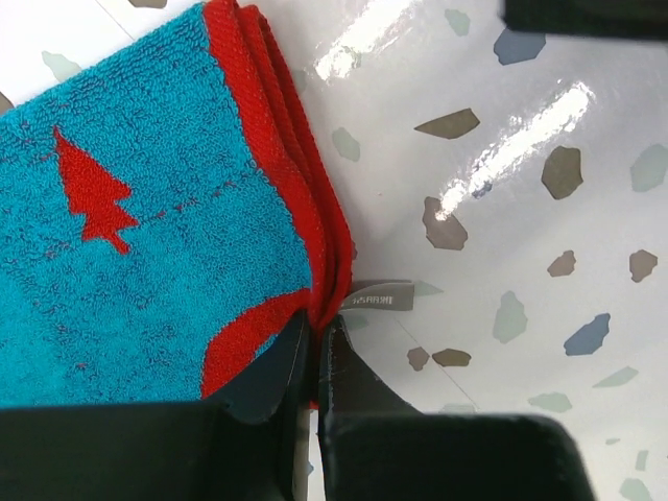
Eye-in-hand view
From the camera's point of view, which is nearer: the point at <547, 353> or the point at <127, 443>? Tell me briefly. The point at <127, 443> is closer.
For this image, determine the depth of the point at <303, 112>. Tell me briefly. I'd say 12.5 centimetres.
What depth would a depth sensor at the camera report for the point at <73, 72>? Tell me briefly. 13.1 centimetres, roughly.
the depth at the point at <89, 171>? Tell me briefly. It's 13.0 centimetres away.
